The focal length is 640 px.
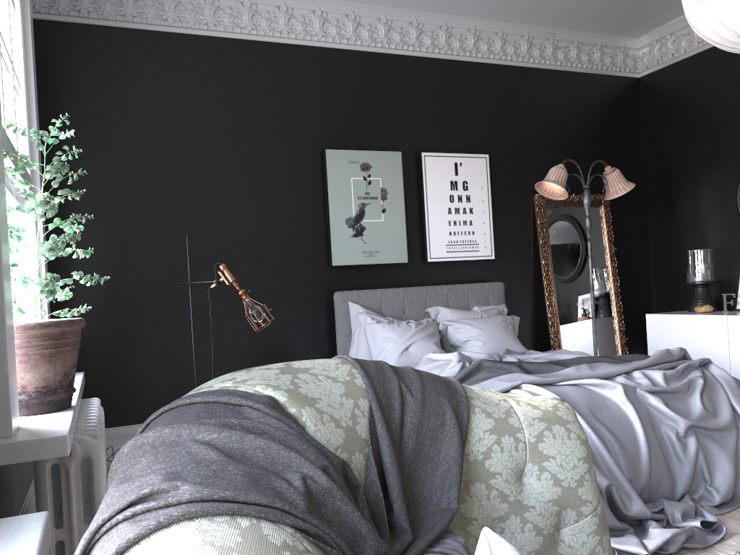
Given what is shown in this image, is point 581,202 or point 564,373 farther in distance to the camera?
point 581,202

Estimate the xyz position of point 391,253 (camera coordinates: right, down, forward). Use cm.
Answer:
(20, -35, 599)

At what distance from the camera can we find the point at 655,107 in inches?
279

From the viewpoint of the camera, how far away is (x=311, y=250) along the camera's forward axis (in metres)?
5.74

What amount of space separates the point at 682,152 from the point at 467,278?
2.74m

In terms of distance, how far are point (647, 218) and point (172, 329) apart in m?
5.31

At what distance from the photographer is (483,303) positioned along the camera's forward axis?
6.22 meters

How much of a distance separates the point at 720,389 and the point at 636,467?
902mm

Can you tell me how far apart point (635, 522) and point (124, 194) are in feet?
14.1

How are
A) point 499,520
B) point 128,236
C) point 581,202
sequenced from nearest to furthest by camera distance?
point 499,520
point 128,236
point 581,202

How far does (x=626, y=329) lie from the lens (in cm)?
714

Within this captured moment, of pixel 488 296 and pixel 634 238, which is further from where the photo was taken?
pixel 634 238

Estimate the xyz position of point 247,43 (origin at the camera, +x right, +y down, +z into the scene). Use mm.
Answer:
(-1061, -2137, 5552)

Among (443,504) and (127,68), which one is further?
(127,68)

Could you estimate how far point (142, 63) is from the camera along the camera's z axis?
5.22 metres

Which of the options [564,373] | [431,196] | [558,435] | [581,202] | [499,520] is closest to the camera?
[499,520]

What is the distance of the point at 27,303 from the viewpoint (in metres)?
3.41

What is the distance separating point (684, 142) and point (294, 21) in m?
4.23

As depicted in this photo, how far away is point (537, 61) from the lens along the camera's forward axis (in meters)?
6.70

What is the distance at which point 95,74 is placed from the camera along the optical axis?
5.08m

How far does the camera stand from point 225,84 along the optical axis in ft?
18.0

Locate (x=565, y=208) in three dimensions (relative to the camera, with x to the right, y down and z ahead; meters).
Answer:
(2.07, -0.87, 6.80)

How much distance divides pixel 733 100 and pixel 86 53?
589cm
